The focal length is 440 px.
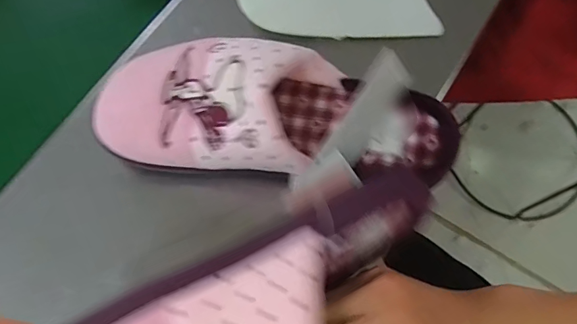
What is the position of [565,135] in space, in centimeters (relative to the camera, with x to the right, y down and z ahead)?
(67.5, -6.3, 106.5)

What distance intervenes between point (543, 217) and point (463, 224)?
214 millimetres

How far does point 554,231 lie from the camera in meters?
1.045

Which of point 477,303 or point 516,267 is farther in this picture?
point 516,267

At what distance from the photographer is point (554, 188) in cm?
107.6

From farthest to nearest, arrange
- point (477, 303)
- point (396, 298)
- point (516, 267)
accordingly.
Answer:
1. point (516, 267)
2. point (477, 303)
3. point (396, 298)

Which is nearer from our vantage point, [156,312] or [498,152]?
[156,312]

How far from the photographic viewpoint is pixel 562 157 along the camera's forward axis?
107.1 cm

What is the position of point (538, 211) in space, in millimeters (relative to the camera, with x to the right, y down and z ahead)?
(604, 120, 1055)

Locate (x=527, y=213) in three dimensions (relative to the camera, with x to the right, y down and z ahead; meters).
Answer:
(0.579, 0.124, 1.059)

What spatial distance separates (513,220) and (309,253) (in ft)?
3.138

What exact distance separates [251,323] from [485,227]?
3.157 feet

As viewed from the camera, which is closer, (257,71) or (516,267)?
(257,71)

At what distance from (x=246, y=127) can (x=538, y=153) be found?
1.037 m

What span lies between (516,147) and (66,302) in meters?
1.054

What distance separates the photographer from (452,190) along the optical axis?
1.036 meters

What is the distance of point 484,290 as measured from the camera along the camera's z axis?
0.858 feet

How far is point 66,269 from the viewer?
1.030ft

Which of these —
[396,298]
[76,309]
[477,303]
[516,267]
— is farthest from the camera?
[516,267]

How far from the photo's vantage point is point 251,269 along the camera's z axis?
0.209 meters

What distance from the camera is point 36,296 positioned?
30.7 centimetres

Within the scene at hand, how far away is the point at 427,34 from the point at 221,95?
7.25 inches

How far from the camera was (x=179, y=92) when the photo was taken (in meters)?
0.297
